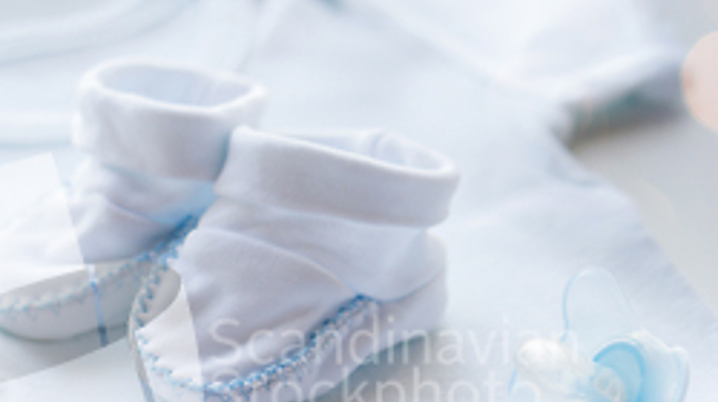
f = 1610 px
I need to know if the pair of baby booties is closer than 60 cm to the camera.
yes
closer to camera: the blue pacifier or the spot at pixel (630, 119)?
I'd say the blue pacifier.
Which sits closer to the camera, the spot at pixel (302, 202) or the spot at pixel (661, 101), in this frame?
The nearer one is the spot at pixel (302, 202).
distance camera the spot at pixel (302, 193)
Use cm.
The camera is 35 cm from the spot at pixel (302, 193).
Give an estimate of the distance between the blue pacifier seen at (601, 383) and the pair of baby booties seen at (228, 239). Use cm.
8 cm
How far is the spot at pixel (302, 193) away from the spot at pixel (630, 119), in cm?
I get 14 cm.
